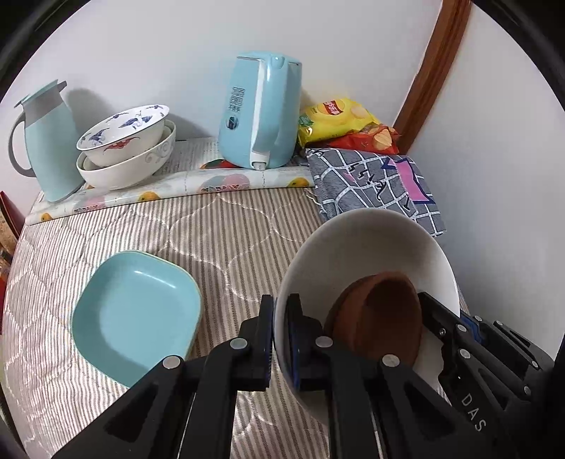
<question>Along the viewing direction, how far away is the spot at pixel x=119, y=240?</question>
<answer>25.0 centimetres</answer>
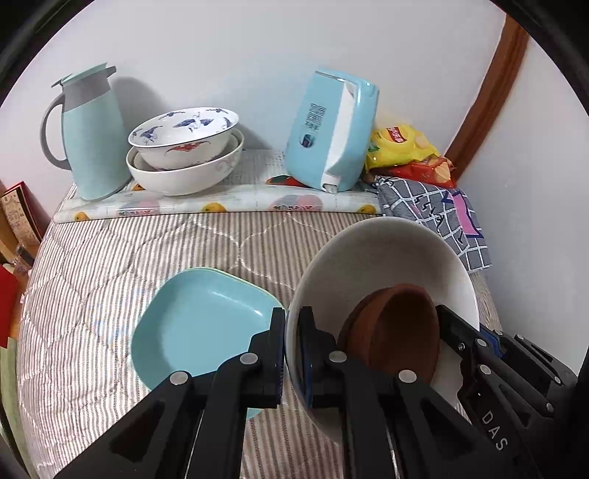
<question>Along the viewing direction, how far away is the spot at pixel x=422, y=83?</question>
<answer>33.1 centimetres</answer>
